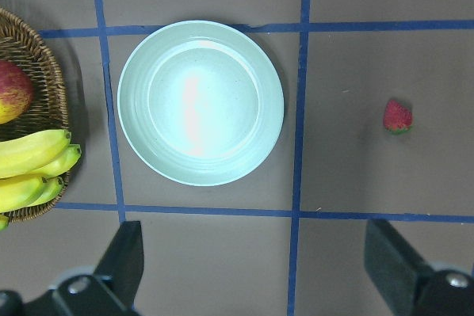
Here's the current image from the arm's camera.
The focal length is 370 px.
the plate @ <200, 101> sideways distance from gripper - left 0.051m
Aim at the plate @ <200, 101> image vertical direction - up
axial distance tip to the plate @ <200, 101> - 0.302m
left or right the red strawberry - right
